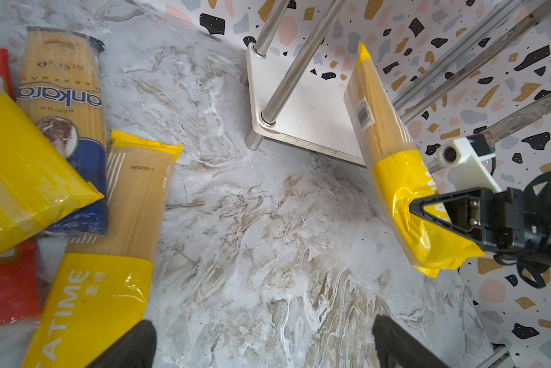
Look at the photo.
The red-ended packet at (6, 298) — left of the gripper or not?
Yes.

Left or right: where is the yellow bag at (436, 249) relative to the jaws?
Right.

how much further does the gripper need to advance to be level with the red-ended packet at (6, 298)
Measure in cm. Round it.
7 cm.

If the end effector travels 5.6 cm straight along where it's pointed, does it stop short of the yellow bag at (436, 249)?
Yes.

